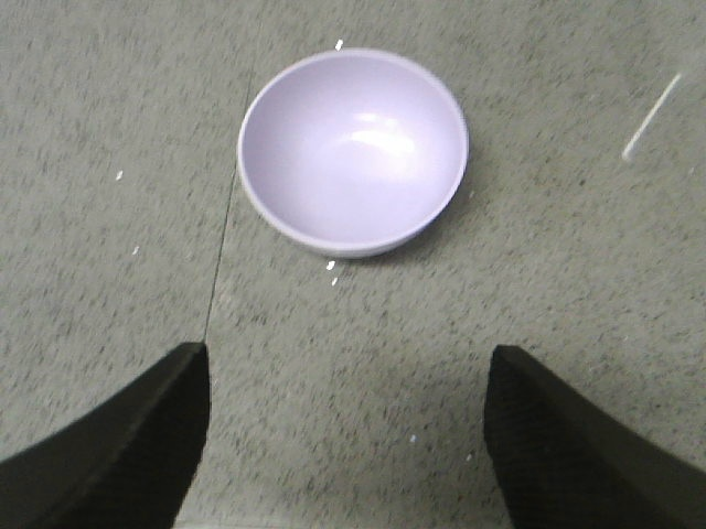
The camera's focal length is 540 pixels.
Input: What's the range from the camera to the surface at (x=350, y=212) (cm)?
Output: It's roughly 35.3 cm from the lens.
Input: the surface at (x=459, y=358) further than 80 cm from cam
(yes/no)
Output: no
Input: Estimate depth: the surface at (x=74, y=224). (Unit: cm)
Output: Roughly 36.9 cm.
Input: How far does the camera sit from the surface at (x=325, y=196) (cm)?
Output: Approximately 35.7 cm.
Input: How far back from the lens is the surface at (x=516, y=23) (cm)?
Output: 43.0 cm from the camera.
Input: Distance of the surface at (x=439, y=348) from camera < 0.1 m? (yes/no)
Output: no
